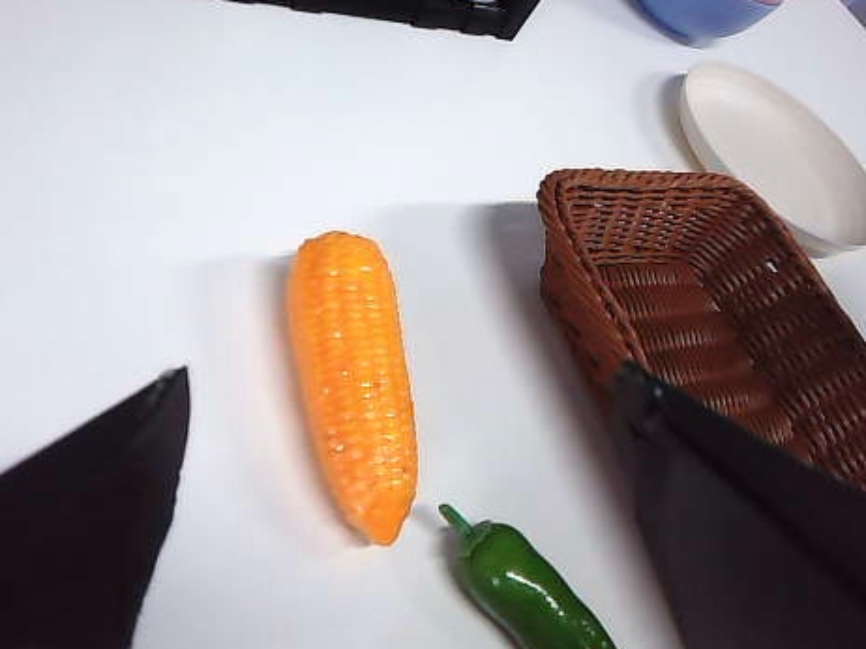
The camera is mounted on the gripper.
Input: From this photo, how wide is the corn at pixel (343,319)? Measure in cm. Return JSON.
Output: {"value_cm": 4.5}
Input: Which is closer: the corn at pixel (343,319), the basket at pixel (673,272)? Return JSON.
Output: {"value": "corn"}
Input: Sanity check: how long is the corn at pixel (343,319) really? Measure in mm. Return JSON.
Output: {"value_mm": 131}
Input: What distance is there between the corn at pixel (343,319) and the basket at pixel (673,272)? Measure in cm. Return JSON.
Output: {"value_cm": 26.1}
